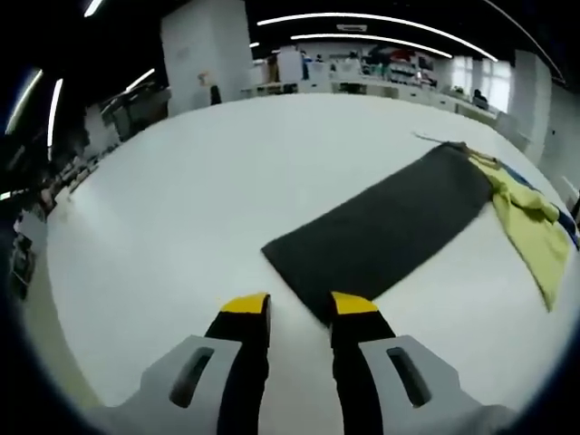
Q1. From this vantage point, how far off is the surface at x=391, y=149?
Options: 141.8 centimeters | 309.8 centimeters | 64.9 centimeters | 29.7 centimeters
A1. 29.7 centimeters

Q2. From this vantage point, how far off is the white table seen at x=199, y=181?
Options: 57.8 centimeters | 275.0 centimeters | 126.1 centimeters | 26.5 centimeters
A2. 26.5 centimeters

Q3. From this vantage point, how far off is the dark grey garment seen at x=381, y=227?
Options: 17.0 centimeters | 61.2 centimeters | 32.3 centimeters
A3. 17.0 centimeters

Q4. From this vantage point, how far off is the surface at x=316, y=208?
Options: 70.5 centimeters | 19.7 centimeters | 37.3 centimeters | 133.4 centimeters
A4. 19.7 centimeters

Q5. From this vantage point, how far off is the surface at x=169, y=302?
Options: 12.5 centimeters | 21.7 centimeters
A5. 12.5 centimeters

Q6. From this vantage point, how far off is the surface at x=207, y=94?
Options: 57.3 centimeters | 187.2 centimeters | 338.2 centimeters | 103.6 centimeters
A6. 103.6 centimeters

